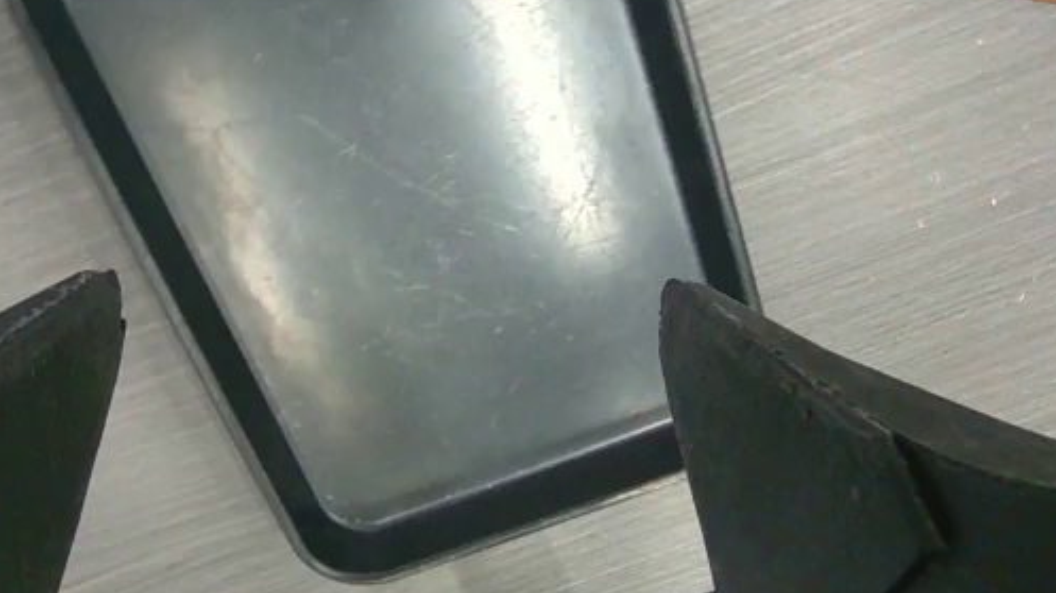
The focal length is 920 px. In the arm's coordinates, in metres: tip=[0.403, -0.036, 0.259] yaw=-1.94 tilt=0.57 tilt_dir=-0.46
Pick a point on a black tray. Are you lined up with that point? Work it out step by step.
Black tray: pixel (349, 7)
Going straight down, the gripper lands at: (362, 46)
Gap right in the image ≈ -0.005 m
Gap up in the image ≈ 0.016 m
Image right, in the arm's axes = (cos(yaw), sin(yaw)) = (cos(-1.94), sin(-1.94)) = (-0.361, -0.933)
Image up, in the arm's axes = (-sin(yaw), cos(yaw)) = (0.933, -0.361)
Move = gap right × image right + gap up × image up = -0.005 × (-0.361, -0.933) + 0.016 × (0.933, -0.361) = (0.017, -0.001) m
New position = tip + move = (0.403, -0.036) + (0.017, -0.001) = (0.420, -0.037) m
Length of the move = √(0.017² + (-0.001)²) = 0.017 m
Lined up (within 0.02 m)? 0.017 < 0.02, so yes
